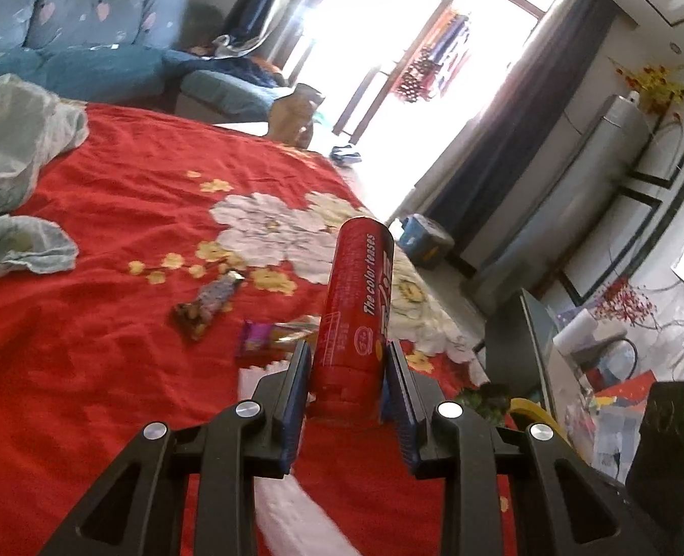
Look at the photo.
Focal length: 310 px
Question: Which has the larger distance to the camera, the point at (567,350) or the point at (358,170)?
Answer: point at (358,170)

Question: Given 80 centimeters, is the point at (186,128) nearer the camera than that? Yes or no?
Answer: Yes

Question: From the camera, how far is the point at (272,145) (centimetres)? Number only.
Answer: 57.2

Question: What's the depth to the point at (191,186) (centimetres)? Number only.
Answer: 33.4

